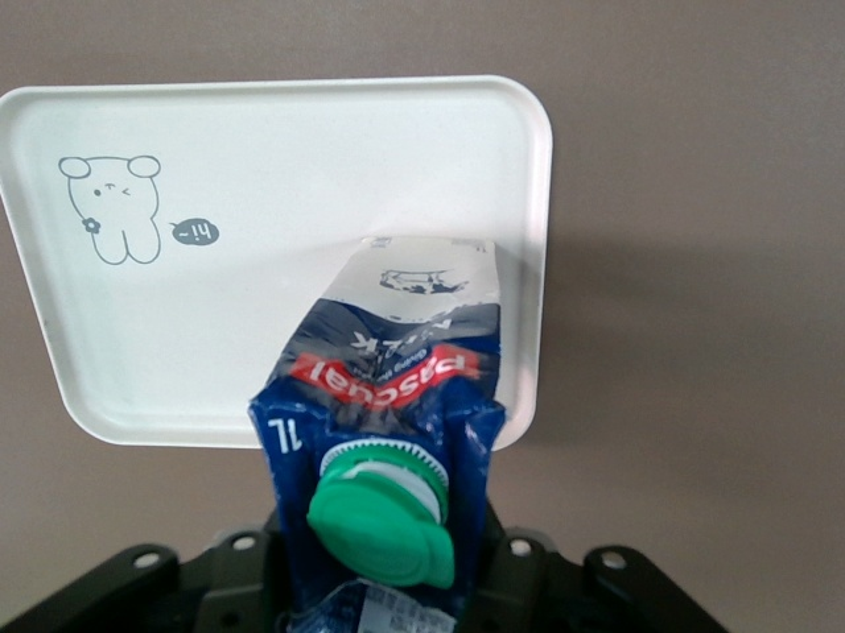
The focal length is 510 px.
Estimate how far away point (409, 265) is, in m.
0.24
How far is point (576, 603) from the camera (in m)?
0.10
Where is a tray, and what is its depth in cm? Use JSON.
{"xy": [239, 191], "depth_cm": 29.3}
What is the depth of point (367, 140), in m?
0.28
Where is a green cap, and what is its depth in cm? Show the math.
Location: (376, 513)
Edges: (380, 441), (380, 582)
Size in the image = 582 - 441 = 141 px
Actual size ≈ 3.3 cm
Distance = focal length · actual size / size in the image = 510 · 3.3 / 141 = 11.9 cm
